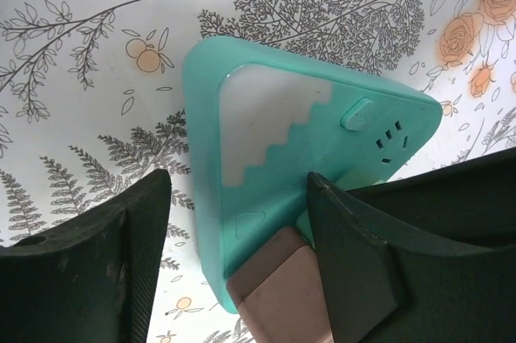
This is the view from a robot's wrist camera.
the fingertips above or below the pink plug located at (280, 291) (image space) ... above
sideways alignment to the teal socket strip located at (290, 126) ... right 20mm
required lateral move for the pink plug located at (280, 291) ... right
